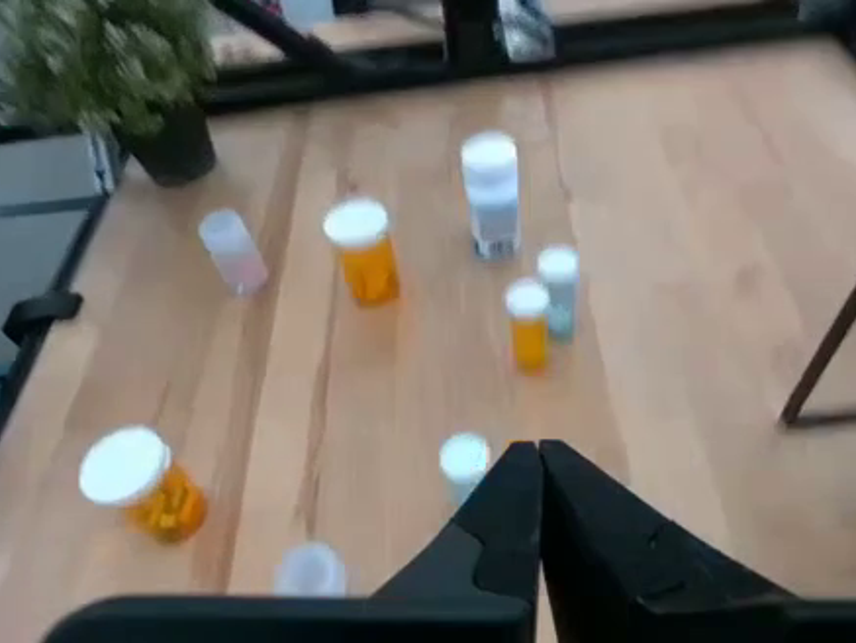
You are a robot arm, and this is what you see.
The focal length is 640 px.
(1) Am I supposed to move up or down in my camera frame to point at the small orange bottle near 132,479?
Solution: down
(2) How far should you strafe to line up with the small orange bottle near 132,479? Measure in cm.
Solution: left 18.8cm
(3) How far does the TCP still need to travel forward to reach the level of the small orange bottle near 132,479? Measure in cm.
Solution: 18.8cm
